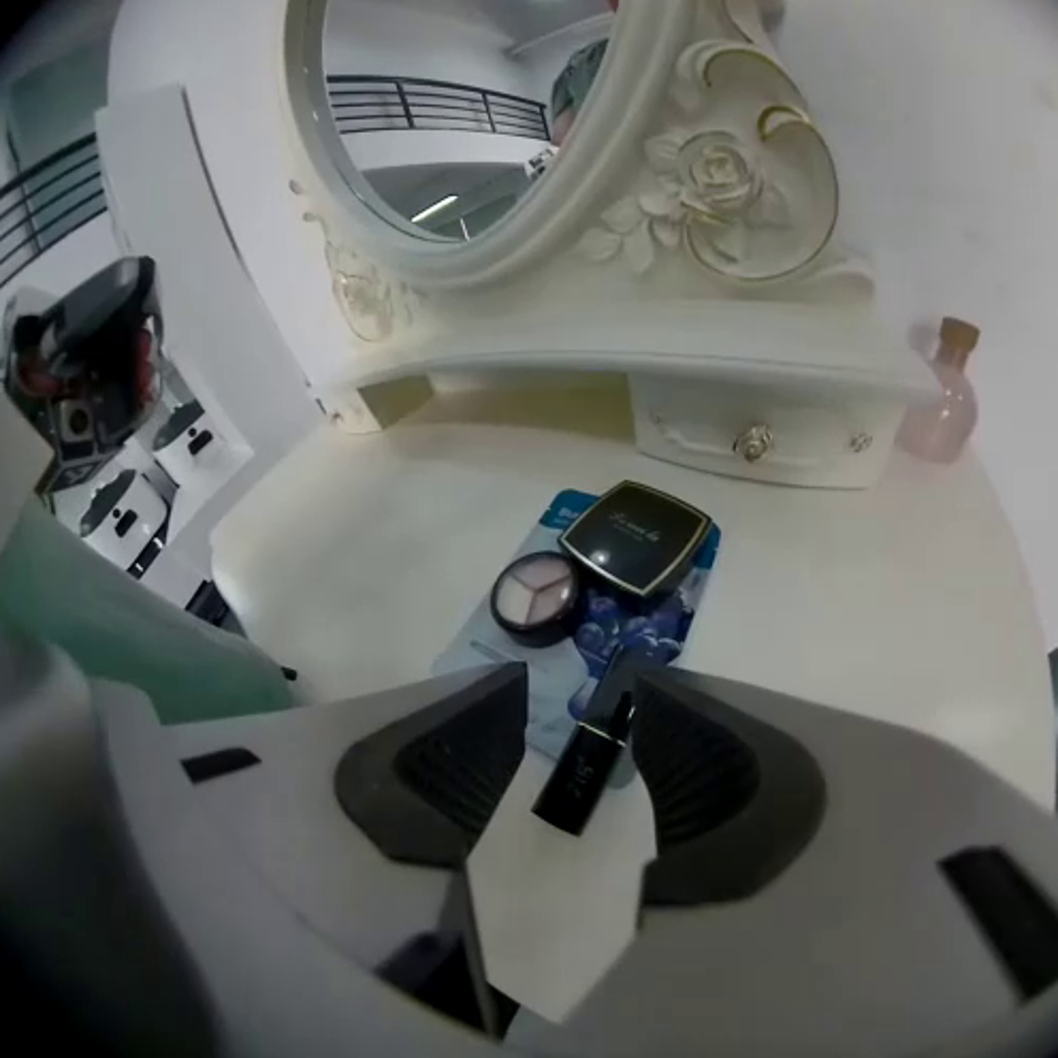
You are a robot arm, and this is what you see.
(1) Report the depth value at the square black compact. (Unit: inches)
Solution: around 6.7 inches
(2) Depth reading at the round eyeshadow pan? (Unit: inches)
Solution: around 6.4 inches
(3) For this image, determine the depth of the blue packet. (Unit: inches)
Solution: around 6.1 inches
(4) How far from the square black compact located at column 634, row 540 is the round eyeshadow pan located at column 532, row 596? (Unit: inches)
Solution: around 2.4 inches
